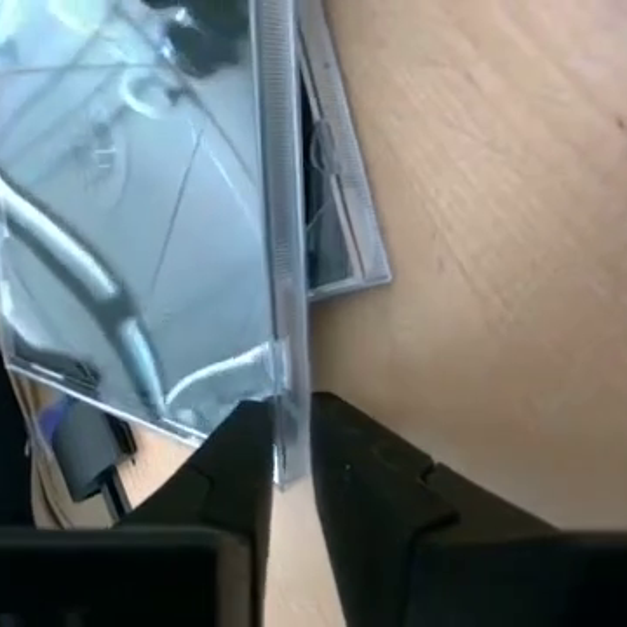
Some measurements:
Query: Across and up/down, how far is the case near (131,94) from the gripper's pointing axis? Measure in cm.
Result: Left: 3.5 centimetres, up: 5.8 centimetres
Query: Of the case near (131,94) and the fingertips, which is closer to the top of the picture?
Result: The case near (131,94)
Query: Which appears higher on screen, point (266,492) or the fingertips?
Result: The fingertips
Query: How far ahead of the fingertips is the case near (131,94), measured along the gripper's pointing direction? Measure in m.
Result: 0.050 metres
